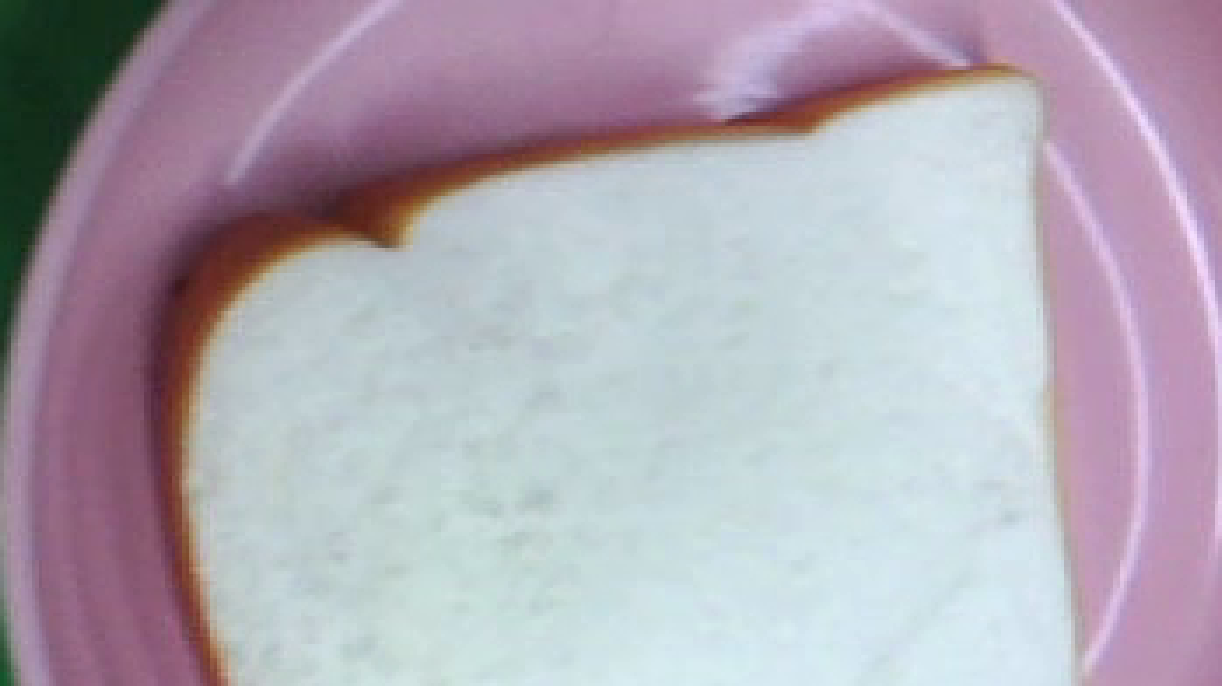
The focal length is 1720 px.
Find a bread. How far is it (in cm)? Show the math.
Location: (614, 470)
Edge pixels: (189, 581), (1053, 417)
Apparent size = √((1053 - 189)² + (581 - 417)²) = 879 px
Real size ≈ 12.6 cm
Distance = focal length · real size / apparent size = 1720 · 12.6 / 879 = 24.7 cm
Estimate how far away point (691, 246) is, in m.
0.230
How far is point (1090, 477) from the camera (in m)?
0.283
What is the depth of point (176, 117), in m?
0.208
